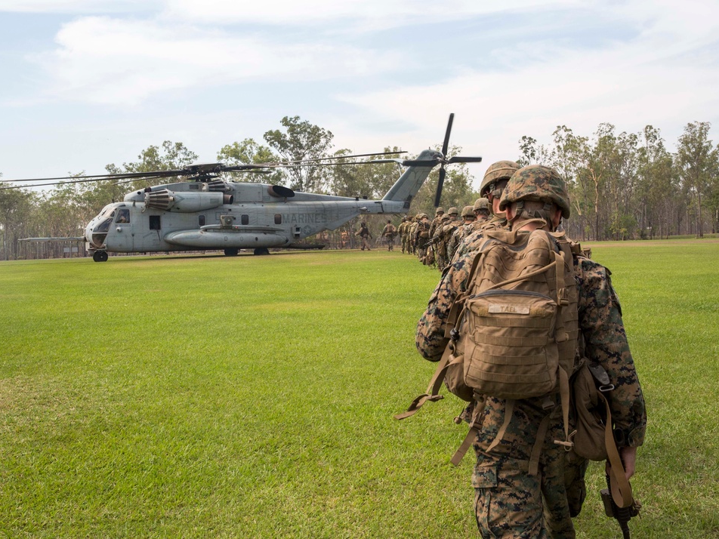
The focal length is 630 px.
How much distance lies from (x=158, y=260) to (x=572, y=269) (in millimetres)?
28551

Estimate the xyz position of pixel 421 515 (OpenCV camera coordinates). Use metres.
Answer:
(0.33, 1.32, 3.39)

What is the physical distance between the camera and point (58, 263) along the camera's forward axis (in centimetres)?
3189

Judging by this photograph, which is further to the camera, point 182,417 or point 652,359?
point 652,359

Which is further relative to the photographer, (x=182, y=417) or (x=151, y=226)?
(x=151, y=226)

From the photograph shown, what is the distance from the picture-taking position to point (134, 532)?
129 inches

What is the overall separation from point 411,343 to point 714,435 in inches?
144

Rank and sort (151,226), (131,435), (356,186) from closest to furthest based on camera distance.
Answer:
(131,435) < (151,226) < (356,186)

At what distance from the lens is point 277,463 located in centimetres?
411

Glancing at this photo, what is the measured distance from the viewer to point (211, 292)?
1352 centimetres

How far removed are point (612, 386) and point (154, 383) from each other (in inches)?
186

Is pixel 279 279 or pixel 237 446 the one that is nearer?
pixel 237 446

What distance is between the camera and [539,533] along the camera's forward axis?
230 centimetres

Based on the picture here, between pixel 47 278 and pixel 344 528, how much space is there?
18.4 m

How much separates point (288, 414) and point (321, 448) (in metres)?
0.77

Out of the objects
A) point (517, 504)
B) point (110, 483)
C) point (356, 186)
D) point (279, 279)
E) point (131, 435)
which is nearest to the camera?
point (517, 504)

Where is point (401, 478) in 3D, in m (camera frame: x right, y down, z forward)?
(0.25, 1.27, 3.83)

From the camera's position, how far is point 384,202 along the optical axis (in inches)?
1315

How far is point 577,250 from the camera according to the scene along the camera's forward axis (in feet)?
8.16

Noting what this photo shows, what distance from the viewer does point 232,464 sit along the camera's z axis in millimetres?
4106

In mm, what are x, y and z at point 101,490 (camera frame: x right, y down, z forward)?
(-1528, 1309, 3755)

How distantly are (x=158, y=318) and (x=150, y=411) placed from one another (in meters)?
4.91

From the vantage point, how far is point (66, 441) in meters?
4.59
